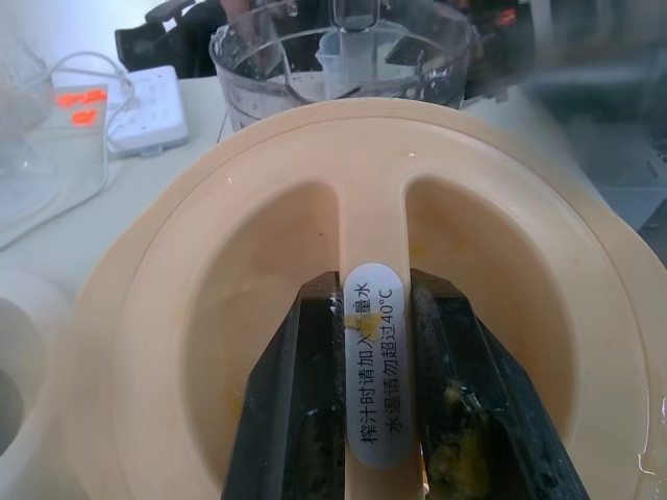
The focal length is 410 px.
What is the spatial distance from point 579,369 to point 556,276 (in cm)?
2.2

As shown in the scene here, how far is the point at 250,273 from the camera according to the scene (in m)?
0.11

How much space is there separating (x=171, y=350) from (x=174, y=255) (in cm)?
2.3

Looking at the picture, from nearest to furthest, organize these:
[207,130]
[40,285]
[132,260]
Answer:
[132,260] < [40,285] < [207,130]

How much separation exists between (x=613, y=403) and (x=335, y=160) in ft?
0.28

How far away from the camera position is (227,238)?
10.5cm

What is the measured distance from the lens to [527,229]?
104 millimetres

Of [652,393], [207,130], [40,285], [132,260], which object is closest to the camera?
[652,393]

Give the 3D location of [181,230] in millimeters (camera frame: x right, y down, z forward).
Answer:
(-38, -6, 106)

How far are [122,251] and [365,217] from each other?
63 millimetres

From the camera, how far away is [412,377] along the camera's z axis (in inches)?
2.99

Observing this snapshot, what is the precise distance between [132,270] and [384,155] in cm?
7.1

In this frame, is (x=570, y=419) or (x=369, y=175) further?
(x=369, y=175)

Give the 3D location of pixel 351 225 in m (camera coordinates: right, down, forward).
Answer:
(0.005, -0.006, 0.097)

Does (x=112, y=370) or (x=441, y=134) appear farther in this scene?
(x=441, y=134)

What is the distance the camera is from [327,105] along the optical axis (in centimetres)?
12.1

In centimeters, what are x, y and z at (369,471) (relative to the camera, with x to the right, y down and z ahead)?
(0.7, 3.9, 7.4)

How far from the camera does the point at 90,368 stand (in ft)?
0.30

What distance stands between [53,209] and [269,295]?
0.38 meters

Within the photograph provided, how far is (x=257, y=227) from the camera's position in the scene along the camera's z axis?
0.11 m

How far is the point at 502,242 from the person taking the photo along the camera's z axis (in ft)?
0.36

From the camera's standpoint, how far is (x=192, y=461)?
8.6 centimetres

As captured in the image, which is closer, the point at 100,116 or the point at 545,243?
the point at 545,243
